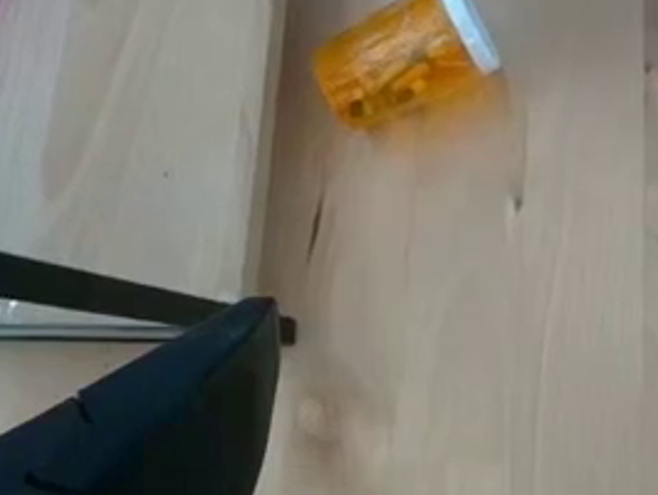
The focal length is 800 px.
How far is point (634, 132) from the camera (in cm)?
31.8
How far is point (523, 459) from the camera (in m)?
0.297
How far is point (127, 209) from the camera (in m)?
0.323
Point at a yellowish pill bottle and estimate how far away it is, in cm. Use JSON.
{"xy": [411, 58], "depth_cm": 31.4}
